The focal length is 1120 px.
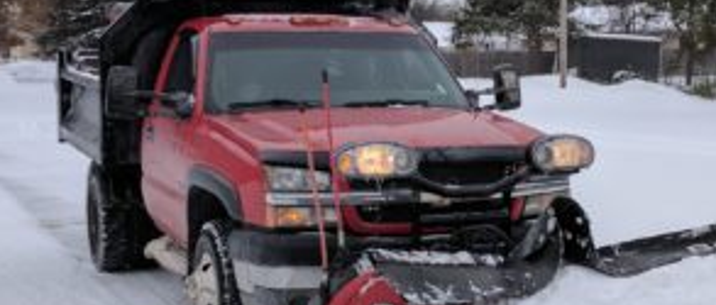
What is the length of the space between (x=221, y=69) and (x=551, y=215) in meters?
2.61

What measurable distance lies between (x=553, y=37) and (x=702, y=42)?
1133cm

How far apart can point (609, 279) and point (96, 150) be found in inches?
177

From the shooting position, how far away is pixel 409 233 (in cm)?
508

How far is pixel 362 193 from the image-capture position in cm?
500

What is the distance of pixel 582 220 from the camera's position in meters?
4.37

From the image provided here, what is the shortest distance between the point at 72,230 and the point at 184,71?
12.4 ft

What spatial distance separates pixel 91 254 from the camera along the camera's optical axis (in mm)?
8452

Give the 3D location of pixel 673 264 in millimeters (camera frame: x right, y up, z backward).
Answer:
(1231, -438, -4275)

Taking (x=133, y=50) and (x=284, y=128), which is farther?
(x=133, y=50)

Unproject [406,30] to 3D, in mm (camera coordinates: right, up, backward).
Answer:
(306, 749, -6933)

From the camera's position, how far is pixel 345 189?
197 inches

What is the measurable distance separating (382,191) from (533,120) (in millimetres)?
19008

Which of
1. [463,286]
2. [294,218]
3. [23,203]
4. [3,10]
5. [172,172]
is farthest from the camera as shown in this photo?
[3,10]

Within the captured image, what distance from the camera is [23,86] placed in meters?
42.6

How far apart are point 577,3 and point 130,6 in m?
37.9

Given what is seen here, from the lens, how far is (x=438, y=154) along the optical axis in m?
5.01

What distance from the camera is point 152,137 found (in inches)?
272

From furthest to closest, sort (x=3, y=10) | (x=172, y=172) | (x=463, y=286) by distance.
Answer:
(x=3, y=10) → (x=172, y=172) → (x=463, y=286)

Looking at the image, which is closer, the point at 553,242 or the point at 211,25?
the point at 553,242

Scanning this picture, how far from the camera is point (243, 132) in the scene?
18.0 feet

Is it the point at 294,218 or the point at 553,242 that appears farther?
the point at 294,218

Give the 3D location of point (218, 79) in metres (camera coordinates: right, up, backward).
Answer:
(-0.75, 0.40, -6.26)
